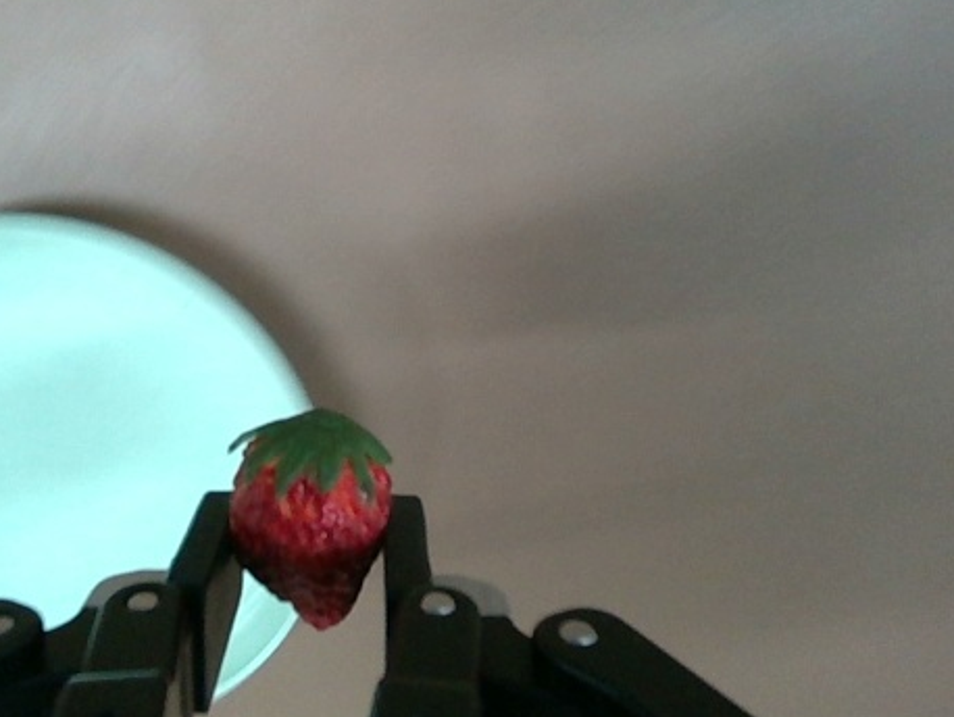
The real-world width of the bumpy strawberry at [307, 517] is close to three centimetres.
Relative to the camera, the bumpy strawberry at [307, 517] sits at a depth of fourteen centimetres.
